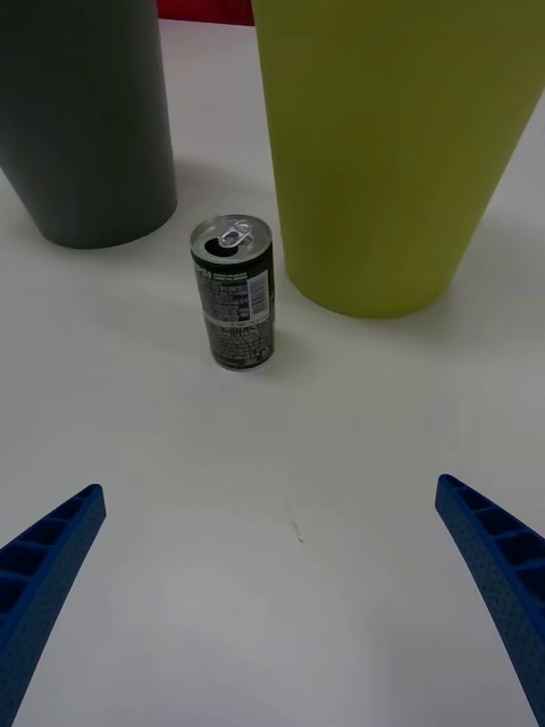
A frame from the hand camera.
Q: If I drew a straight line from the point at (263,178) to the point at (174,633), how long would it be in metres? Answer in JSON.
A: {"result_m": 0.475}
Q: Tell me the distance from the camera to the point at (506,99). Answer in metres. Answer in JSON.
A: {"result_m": 0.233}
Q: Estimate depth: the point at (105,471). Answer in metres. Answer in JSON.
A: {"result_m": 0.284}
